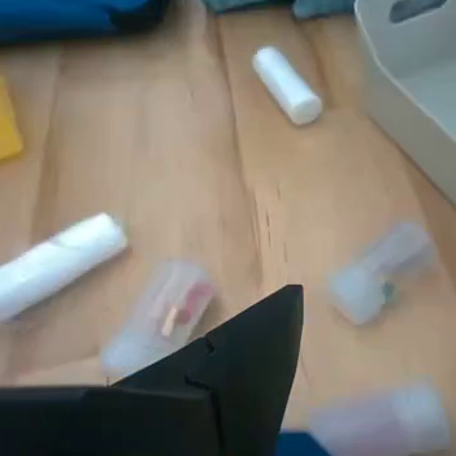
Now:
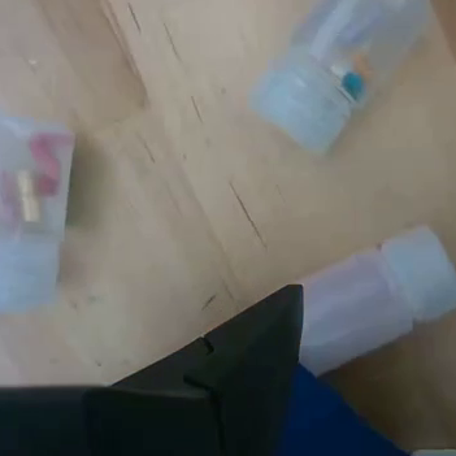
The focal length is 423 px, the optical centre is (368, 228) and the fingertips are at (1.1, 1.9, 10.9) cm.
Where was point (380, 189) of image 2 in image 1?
[397, 356]
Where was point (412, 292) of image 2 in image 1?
[413, 429]
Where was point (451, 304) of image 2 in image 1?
[440, 444]
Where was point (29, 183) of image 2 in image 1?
[175, 313]
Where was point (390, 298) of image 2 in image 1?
[398, 429]
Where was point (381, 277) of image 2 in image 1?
[392, 412]
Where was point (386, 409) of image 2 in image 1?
out of view
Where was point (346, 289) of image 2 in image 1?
[365, 415]
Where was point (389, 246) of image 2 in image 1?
[400, 391]
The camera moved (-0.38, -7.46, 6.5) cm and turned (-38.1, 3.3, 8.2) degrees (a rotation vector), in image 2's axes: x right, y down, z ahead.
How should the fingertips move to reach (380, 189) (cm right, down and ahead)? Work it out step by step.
Same point in image 1: (397, 356)
Lens distortion: small
Without the rotation = (397, 356) rotated by (38.1, -3.3, -8.2) degrees = (369, 60)
Disparity in y = 60 - 189 = -129 px
Pixels from centre = 60 - 228 = -168 px
Depth = (focal length × move down - pixels from centre × move ahead) / disparity = (423 × (-7.46) - (-168) × 6.5) / (-129) = (-3155.58 - (-1092)) / (-129) = -2063.58 / (-129) = 16.0 cm
Right of the camera = (x - centre x) × depth / focal length = (380 - 368) × 16.0 / 423 = 0.5 cm
Down from the camera = (y - centre y) × depth / focal length = (189 - 228) × 16.0 / 423 = -1.5 cm
From the fingertips = (right, down, depth) - fingertips = (0.5, -1.5, 16.0) - (1.1, 1.9, 10.9) = (-0.6, -3.4, 5.1) cm
Between the fingers? no
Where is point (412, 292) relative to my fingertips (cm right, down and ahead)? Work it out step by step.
Same point in image 1: (413, 429)
Lens distortion: small
Without the rotation = (413, 429) rotated by (38.1, -3.3, -8.2) degrees = (392, 127)
Disparity in y = 127 - 292 = -165 px
Pixels from centre = 127 - 228 = -101 px
Depth = (focal length × move down - pixels from centre × move ahead) / disparity = (423 × (-7.46) - (-101) × 6.5) / (-165) = (-3155.58 - (-656.5)) / (-165) = -2499.08 / (-165) = 15.1 cm
Right of the camera = (x - centre x) × depth / focal length = (412 - 368) × 15.1 / 423 = 1.6 cm
Down from the camera = (y - centre y) × depth / focal length = (292 - 228) × 15.1 / 423 = 2.3 cm
From the fingertips = (right, down, depth) - fingertips = (1.6, 2.3, 15.1) - (1.1, 1.9, 10.9) = (0.5, 0.4, 4.2) cm
Between the fingers? no
